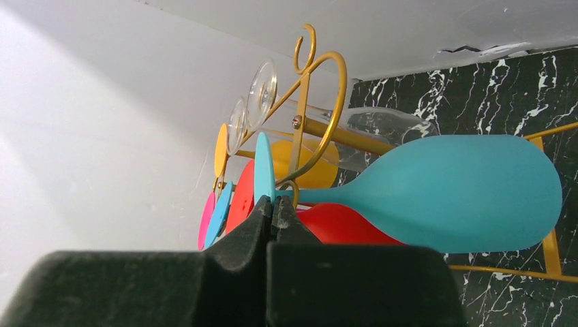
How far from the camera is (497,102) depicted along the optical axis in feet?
1.357

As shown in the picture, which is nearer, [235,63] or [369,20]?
[369,20]

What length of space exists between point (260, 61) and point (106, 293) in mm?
728

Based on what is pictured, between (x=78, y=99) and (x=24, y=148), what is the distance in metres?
0.139

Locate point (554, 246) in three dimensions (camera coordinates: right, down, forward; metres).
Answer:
(0.261, 0.079, 0.288)

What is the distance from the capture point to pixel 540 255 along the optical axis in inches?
13.15

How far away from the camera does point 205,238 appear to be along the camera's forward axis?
347mm

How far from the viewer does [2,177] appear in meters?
0.566

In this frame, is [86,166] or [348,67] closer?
[86,166]

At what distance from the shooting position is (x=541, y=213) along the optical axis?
6.29 inches

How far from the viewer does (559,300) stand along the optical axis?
31.2 centimetres

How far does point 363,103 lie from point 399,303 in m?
0.717

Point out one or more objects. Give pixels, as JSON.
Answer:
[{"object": "teal glass", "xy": [463, 194]}, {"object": "rack", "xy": [341, 137]}, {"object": "red glass", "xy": [341, 231]}]

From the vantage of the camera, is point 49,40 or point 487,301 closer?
point 487,301

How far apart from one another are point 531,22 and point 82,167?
785 millimetres

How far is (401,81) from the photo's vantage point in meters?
0.601

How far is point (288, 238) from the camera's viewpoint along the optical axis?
87 millimetres

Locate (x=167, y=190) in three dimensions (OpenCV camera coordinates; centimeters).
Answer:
(-28.0, 5.5, 67.6)
